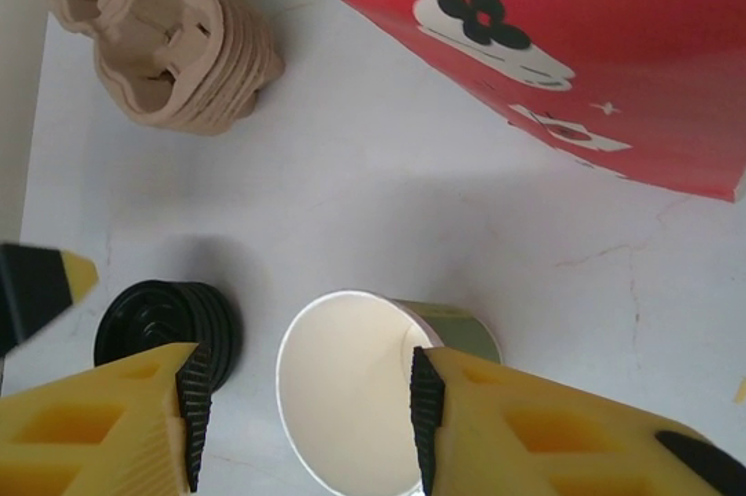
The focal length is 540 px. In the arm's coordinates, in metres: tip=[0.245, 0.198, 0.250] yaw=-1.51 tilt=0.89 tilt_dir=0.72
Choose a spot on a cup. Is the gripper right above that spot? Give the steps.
Cup: pixel (348, 347)
Where the gripper would land: (588, 314)
Offset right in the image ~ -0.106 m
Offset up in the image ~ -0.019 m
Image right, in the arm's axes = (cos(yaw), sin(yaw)) = (cos(-1.51), sin(-1.51)) = (0.061, -0.998)
Image up, in the arm's axes = (-sin(yaw), cos(yaw)) = (0.998, 0.061)
Move = offset right * image right + offset up * image up = -0.106 * (0.061, -0.998) + (-0.019) * (0.998, 0.061) = (-0.025, 0.105) m
Target = tip + move = (0.245, 0.198) + (-0.025, 0.105) = (0.220, 0.303) m
Distance to move = sqrt((-0.025)**2 + 0.105**2) = 0.108 m
Lined up (within 0.02 m)? 0.108 >= 0.02, so no
